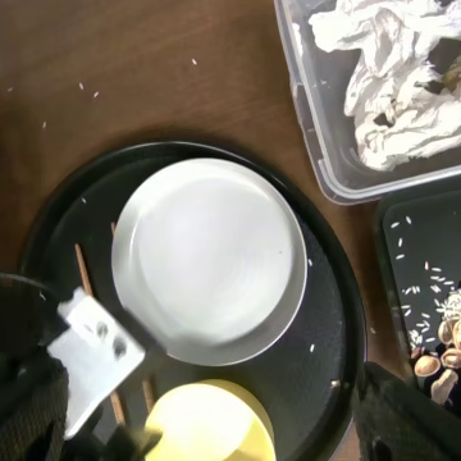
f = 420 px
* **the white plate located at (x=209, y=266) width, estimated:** 18.7 cm.
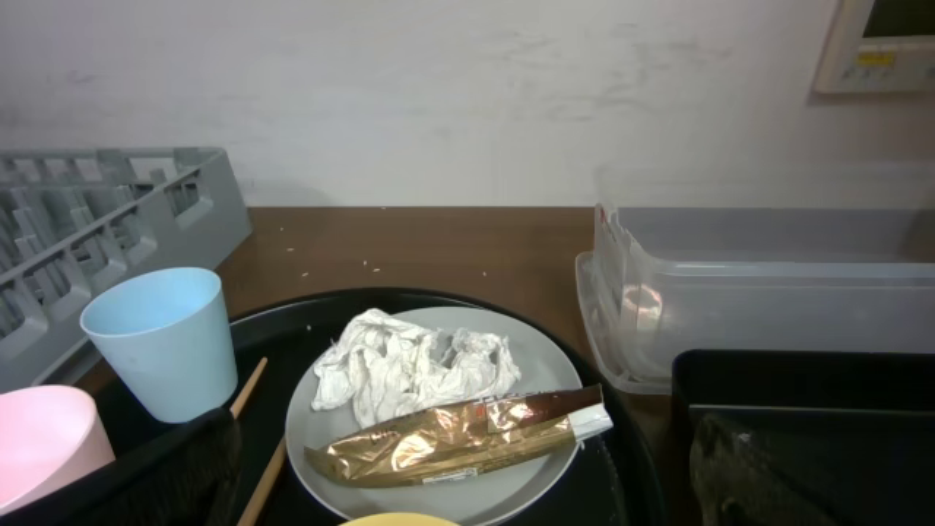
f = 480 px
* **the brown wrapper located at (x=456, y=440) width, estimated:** 3.8 cm.
